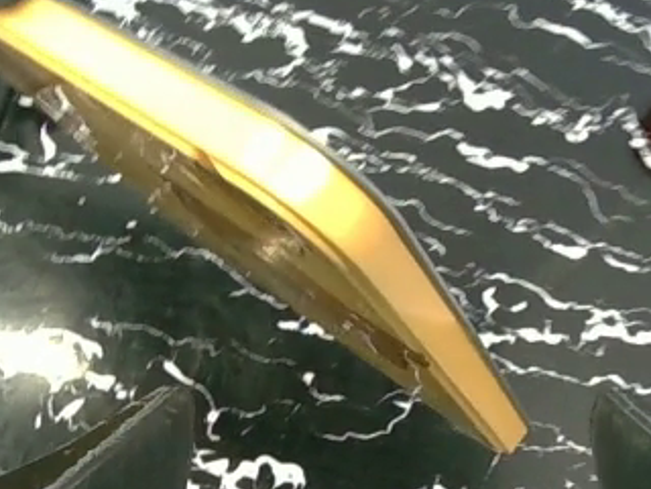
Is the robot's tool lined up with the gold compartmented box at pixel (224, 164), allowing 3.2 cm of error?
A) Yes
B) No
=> B) No
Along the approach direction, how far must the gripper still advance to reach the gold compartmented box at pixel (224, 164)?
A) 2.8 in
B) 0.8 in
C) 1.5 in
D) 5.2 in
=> B) 0.8 in
